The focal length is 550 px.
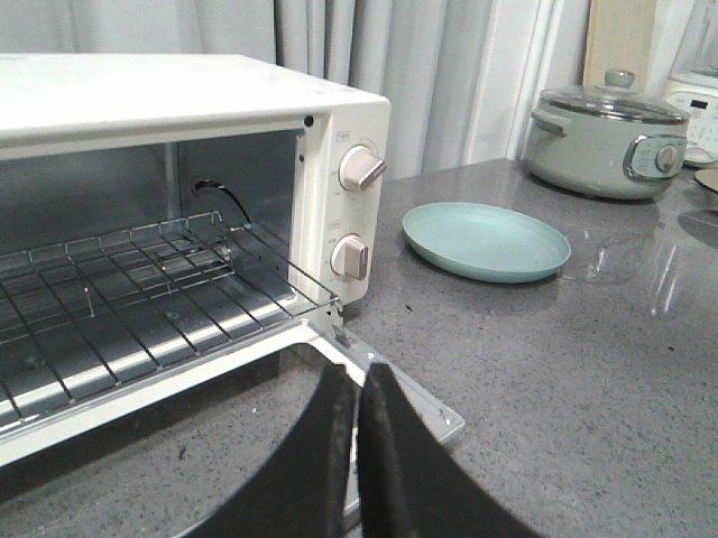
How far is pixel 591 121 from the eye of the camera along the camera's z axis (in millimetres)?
845

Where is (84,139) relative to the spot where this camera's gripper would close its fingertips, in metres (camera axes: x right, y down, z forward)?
(-0.139, -0.088, 0.167)

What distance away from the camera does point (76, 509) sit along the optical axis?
311 millimetres

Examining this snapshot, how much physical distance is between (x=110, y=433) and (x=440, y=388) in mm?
237

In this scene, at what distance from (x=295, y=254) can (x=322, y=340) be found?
0.073 meters

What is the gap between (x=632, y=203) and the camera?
86.3 cm

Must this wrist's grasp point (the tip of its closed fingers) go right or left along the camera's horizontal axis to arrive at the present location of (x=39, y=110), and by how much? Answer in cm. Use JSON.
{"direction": "left", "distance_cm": 16.2}

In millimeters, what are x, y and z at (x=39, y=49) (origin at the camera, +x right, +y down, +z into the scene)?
(-306, -189, 534)

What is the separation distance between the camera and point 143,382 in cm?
35.4

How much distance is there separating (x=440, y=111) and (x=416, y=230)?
35.4 centimetres

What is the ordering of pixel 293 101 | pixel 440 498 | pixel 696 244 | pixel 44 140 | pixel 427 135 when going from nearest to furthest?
pixel 440 498, pixel 44 140, pixel 293 101, pixel 696 244, pixel 427 135

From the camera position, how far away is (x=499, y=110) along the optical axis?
1.033 m

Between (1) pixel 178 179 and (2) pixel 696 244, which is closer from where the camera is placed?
(1) pixel 178 179

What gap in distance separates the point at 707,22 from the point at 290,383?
134.1 cm

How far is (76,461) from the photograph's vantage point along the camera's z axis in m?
0.340

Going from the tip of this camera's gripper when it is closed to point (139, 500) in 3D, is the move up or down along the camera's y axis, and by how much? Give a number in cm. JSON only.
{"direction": "down", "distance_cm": 11.3}

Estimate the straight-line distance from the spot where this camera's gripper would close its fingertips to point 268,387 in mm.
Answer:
314

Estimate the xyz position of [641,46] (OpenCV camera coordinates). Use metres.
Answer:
(0.581, -0.414, 1.154)

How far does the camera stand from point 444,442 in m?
0.344

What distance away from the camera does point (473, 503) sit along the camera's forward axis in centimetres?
6.7

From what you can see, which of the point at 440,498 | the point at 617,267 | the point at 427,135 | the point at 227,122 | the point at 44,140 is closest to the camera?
the point at 440,498

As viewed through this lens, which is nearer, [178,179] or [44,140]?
[44,140]

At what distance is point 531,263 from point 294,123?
374 mm

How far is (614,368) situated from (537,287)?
0.136 metres

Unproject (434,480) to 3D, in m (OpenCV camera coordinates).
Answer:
(0.010, 0.030, 0.072)

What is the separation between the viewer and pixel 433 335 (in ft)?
1.638

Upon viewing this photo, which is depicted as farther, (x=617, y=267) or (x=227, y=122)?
(x=617, y=267)
